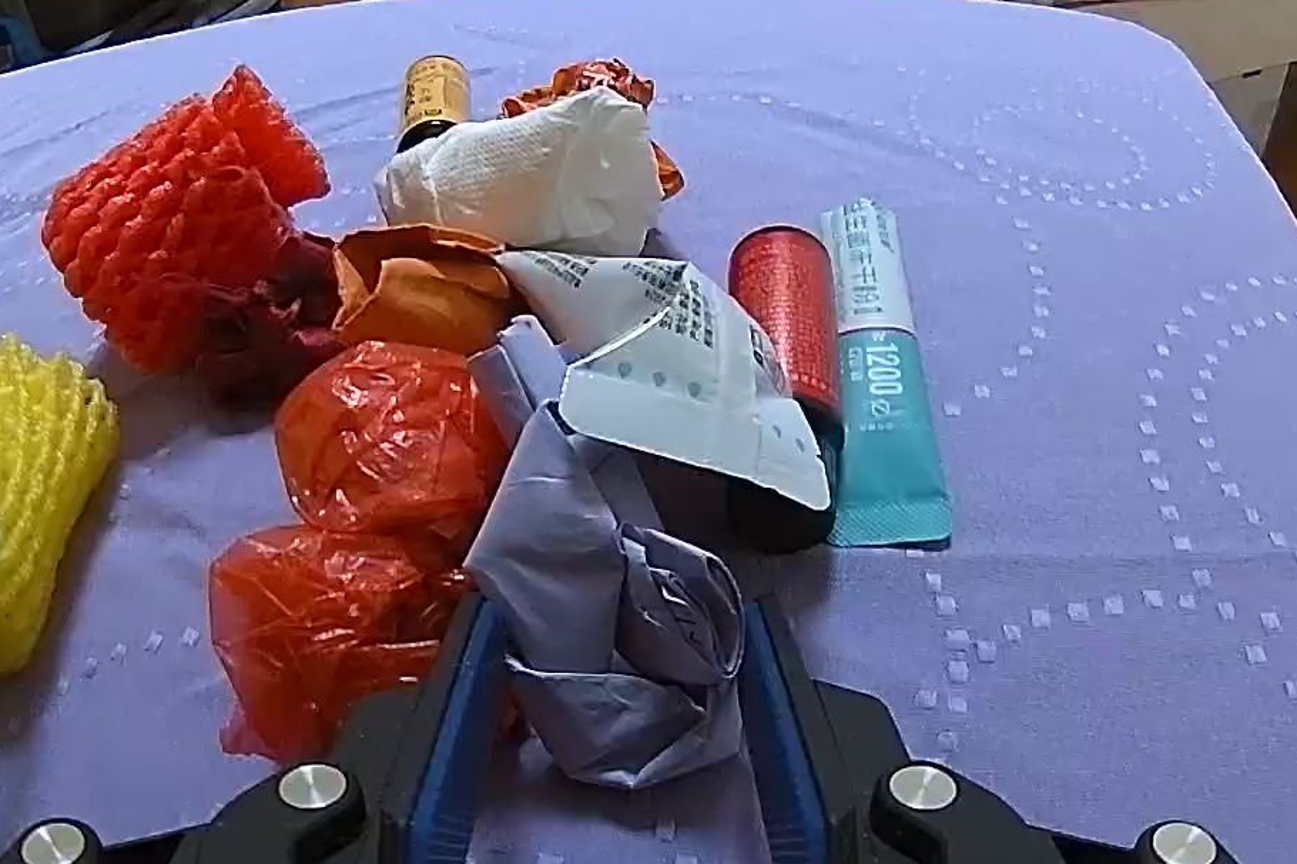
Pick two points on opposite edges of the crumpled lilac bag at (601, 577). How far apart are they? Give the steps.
Real span ≈ 7.0 cm
Endpoints: (507, 328), (677, 776)
Apparent span = √((677 - 507)² + (776 - 328)²) = 479 px
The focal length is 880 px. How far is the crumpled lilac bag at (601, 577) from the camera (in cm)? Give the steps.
Distance = focal length × real span / apparent span = 880 × 7.0 / 479 = 12.9 cm
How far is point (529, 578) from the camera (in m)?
0.119
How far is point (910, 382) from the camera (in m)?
0.173
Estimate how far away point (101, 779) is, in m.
0.134
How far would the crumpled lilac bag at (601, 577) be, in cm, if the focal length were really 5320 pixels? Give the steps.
Distance = focal length × real span / apparent span = 5320 × 7.0 / 479 = 77.7 cm
